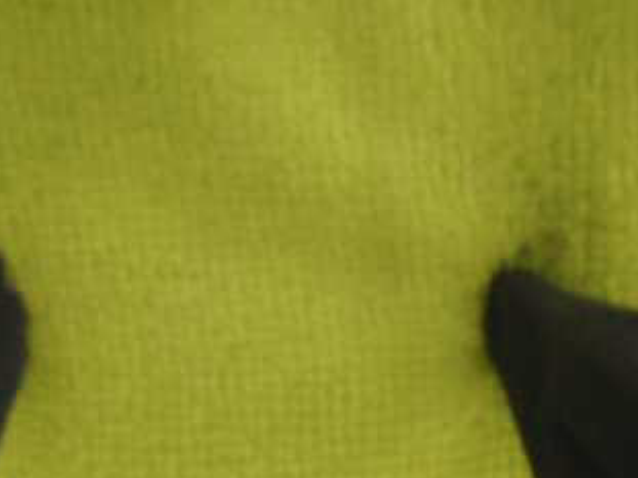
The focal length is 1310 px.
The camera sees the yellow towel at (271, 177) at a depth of 15.7 centimeters.
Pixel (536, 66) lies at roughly 15.6 centimeters from the camera.
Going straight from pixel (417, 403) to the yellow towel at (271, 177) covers 3.5 centimeters.
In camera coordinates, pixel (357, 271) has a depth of 16.1 centimeters.
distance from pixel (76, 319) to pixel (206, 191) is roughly 2.3 centimeters
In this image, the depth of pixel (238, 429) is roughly 16.6 centimeters.
